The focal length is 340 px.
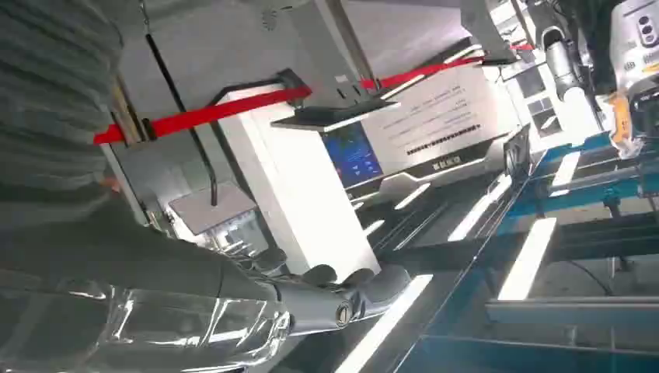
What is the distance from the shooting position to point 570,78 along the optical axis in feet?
5.36

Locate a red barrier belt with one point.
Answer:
(232, 109)

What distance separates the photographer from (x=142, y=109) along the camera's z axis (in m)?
3.09

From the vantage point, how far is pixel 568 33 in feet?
5.45

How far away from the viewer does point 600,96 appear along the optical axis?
64.91 inches

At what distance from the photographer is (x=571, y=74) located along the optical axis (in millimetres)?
1630

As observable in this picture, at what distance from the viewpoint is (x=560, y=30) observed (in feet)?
5.21

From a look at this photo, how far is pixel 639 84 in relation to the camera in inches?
59.98
